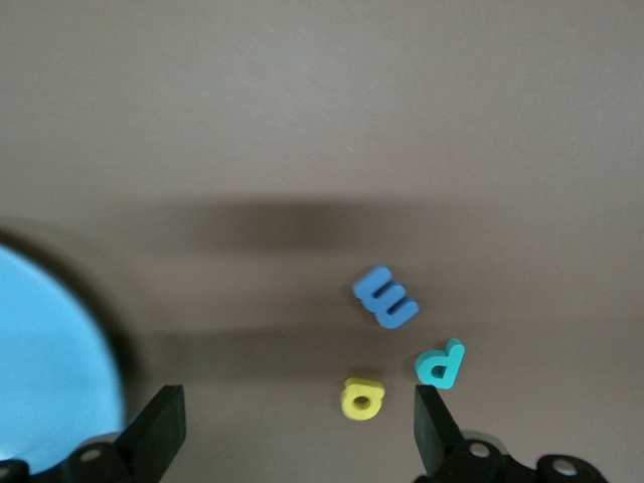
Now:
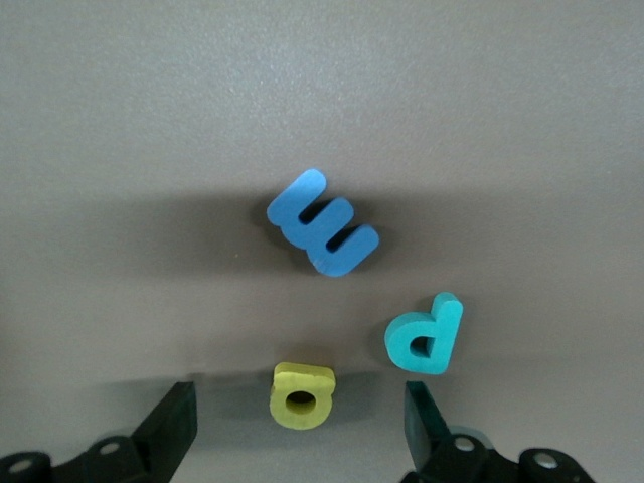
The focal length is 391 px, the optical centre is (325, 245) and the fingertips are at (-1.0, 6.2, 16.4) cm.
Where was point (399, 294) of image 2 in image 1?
[427, 339]
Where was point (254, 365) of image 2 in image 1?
[333, 379]
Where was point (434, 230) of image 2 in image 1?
[451, 302]
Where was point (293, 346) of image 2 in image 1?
[359, 367]
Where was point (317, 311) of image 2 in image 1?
[376, 347]
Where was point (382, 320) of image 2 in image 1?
[415, 354]
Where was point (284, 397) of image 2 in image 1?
[351, 400]
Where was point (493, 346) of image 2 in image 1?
[482, 373]
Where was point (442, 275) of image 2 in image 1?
[453, 328]
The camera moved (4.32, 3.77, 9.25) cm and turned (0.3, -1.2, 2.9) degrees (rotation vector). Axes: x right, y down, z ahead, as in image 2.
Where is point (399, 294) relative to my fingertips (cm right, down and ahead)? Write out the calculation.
Same point in image 1: (427, 339)
Lens distortion: small
Without the rotation = (427, 339) rotated by (-0.3, 1.2, -2.9) degrees = (441, 336)
Shift in x = 441 − 399 = 42 px
Pixels from centre = 441 − 325 = 116 px
Depth = (focal length × move right − pixels from centre × move ahead) ÷ shift = (391 × 4.32 − 116 × 9.25) ÷ 42 = (1689.12 − 1073) ÷ 42 = 616.12 ÷ 42 = 14.7 cm
Right of the camera = (x − centre x) × depth ÷ focal length = (399 − 325) × 14.7 ÷ 391 = 2.8 cm
Down from the camera = (y − centre y) × depth ÷ focal length = (294 − 245) × 14.7 ÷ 391 = 1.8 cm
Offset = (right, down, depth) − fingertips = (2.8, 1.8, 14.7) − (-1.0, 6.2, 16.4) = (3.8, -4.4, -1.7) cm
Would closing now pinch that exact spot? no
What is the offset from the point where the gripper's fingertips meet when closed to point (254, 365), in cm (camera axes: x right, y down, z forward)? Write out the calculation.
Same point in image 1: (333, 379)
Lens distortion: small
Without the rotation = (333, 379) rotated by (-0.3, 1.2, -2.9) degrees = (348, 381)
Shift in x = 348 − 254 = 94 px
Pixels from centre = 348 − 325 = 23 px
Depth = (focal length × move right − pixels from centre × move ahead) ÷ shift = (391 × 4.32 − 23 × 9.25) ÷ 94 = (1689.12 − 212.75) ÷ 94 = 1476.37 ÷ 94 = 15.7 cm
Right of the camera = (x − centre x) × depth ÷ focal length = (254 − 325) × 15.7 ÷ 391 = -2.9 cm
Down from the camera = (y − centre y) × depth ÷ focal length = (365 − 245) × 15.7 ÷ 391 = 4.8 cm
Offset = (right, down, depth) − fingertips = (-2.9, 4.8, 15.7) − (-1.0, 6.2, 16.4) = (-1.9, -1.4, -0.7) cm
Would closing now pinch that exact spot? maybe
